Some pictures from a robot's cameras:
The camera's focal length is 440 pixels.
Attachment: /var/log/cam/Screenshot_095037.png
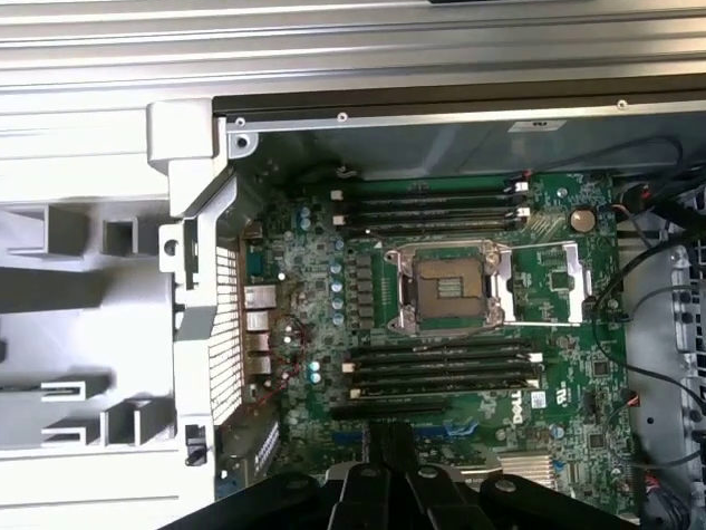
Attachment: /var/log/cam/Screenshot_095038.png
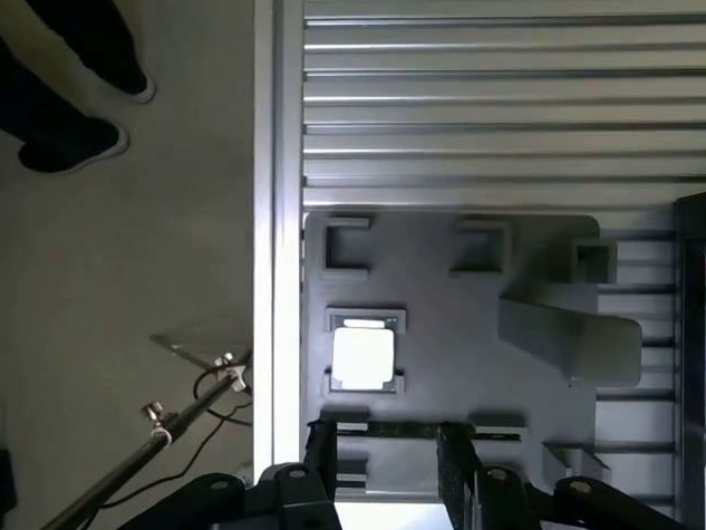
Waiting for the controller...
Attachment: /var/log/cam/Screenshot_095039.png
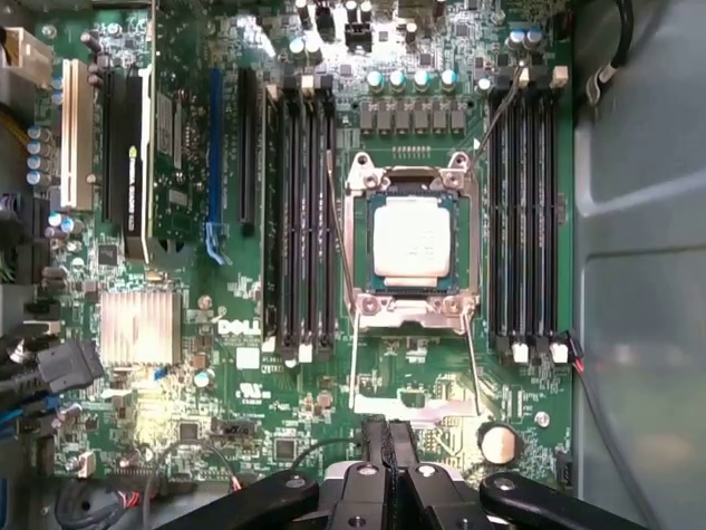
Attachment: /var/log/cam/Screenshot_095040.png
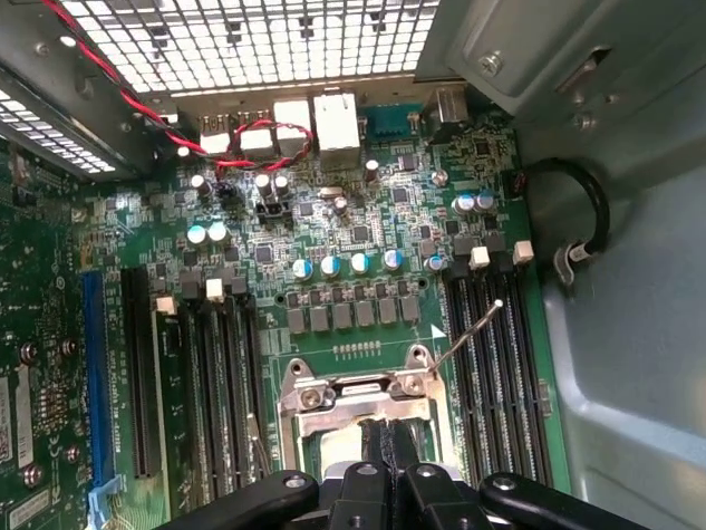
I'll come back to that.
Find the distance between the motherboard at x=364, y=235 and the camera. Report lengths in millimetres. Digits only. 207
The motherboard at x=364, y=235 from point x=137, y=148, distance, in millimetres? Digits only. 108
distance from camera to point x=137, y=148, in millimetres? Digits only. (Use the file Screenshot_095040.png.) 192
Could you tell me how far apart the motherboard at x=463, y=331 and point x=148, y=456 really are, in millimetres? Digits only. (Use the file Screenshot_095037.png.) 288
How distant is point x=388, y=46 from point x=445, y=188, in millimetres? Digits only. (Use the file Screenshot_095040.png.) 75
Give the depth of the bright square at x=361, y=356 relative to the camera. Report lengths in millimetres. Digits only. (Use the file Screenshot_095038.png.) 311
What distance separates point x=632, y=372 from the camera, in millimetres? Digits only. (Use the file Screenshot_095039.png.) 187
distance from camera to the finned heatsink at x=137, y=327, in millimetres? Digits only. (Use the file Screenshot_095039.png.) 251
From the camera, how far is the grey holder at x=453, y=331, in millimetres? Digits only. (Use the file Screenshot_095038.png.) 323
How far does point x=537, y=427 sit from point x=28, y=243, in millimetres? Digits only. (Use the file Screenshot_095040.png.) 221
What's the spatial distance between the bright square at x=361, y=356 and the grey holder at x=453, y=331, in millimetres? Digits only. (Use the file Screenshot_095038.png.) 71
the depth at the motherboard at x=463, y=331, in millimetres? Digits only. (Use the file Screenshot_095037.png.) 358
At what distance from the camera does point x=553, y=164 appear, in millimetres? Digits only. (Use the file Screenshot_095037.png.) 335
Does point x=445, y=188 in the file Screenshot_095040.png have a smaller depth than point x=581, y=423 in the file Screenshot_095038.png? yes
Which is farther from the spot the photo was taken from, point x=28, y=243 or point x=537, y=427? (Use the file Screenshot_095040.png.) point x=537, y=427
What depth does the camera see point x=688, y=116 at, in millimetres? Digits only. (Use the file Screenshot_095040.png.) 121
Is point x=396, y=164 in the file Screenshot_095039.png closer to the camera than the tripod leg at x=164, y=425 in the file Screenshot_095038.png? yes
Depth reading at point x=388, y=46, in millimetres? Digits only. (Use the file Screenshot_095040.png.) 161
